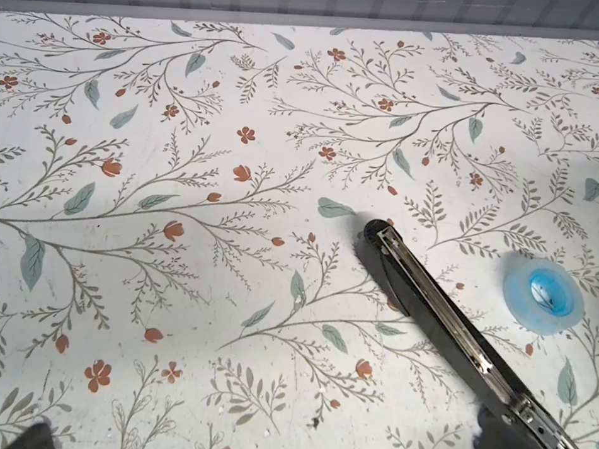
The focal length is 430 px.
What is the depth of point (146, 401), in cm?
26.4
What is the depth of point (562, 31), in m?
0.542
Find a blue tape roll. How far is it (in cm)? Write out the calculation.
Pixel: (543, 295)
Edges: (511, 312), (574, 280)
Size in pixels = sqrt((574 - 511)^2 + (312 - 280)^2) = 71 px
Real size ≈ 5.6 cm
Depth = focal length * real size / size in pixels = 430 * 5.6 / 71 = 33.9 cm
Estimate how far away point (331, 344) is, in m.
0.296
